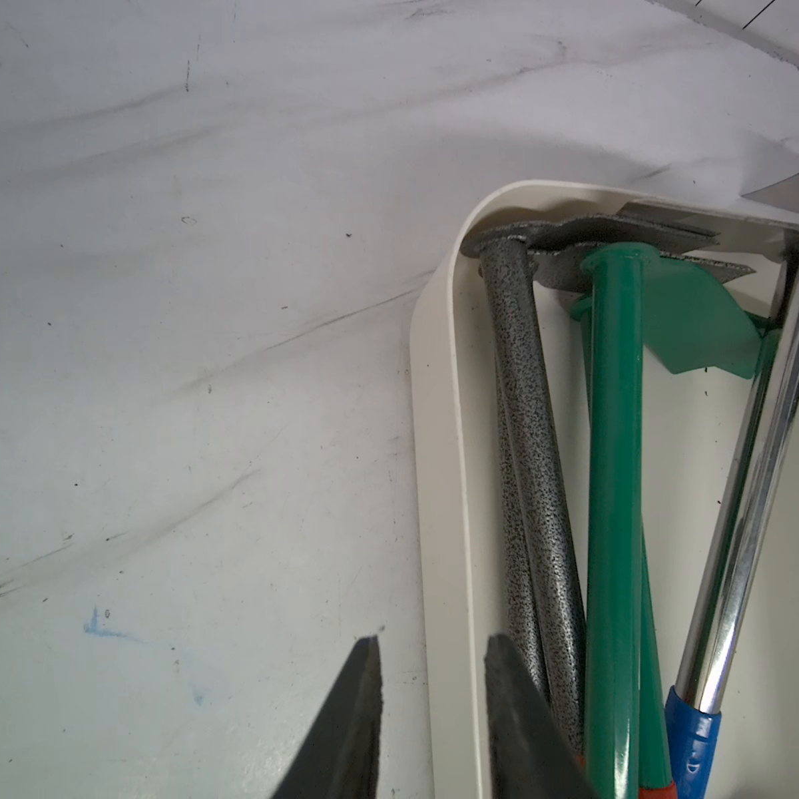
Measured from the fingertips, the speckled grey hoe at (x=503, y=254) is 16.4 centimetres away.
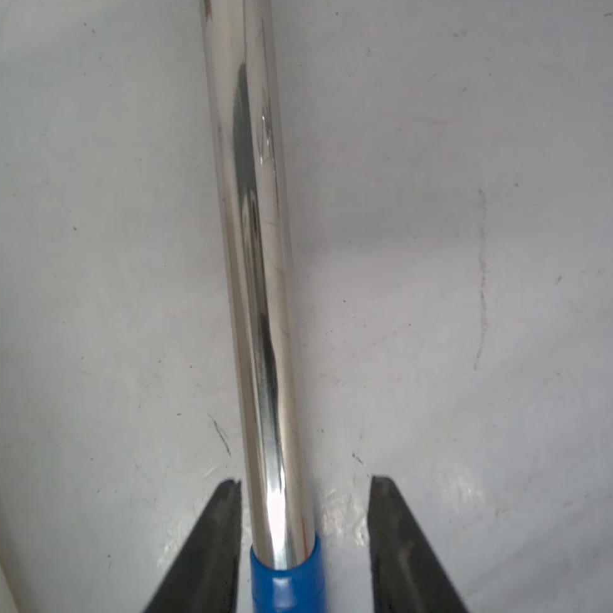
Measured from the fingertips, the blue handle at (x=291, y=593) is 6.9 centimetres away.
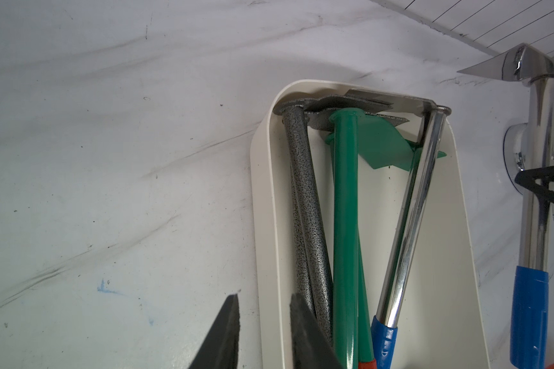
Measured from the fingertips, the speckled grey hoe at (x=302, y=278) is 14.8 centimetres away.
